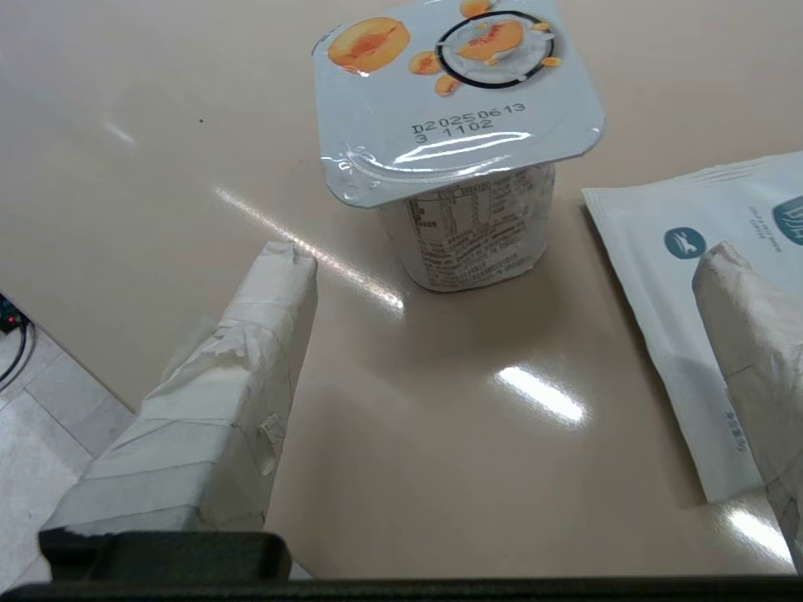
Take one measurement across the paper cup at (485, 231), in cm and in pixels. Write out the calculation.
Real size: about 4.5 cm
Edges: (400, 255), (548, 214)
Size in the image = sqrt((548 - 400)^2 + (255 - 214)^2) = 154 px
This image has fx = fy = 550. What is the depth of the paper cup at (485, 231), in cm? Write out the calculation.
Depth = focal length * real size / size in the image = 550 * 4.5 / 154 = 16.1 cm
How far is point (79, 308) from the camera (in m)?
0.184
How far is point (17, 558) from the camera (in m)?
1.027
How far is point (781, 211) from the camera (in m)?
0.170
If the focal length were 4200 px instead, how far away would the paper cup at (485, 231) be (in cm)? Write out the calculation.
Depth = focal length * real size / size in the image = 4200 * 4.5 / 154 = 122.7 cm
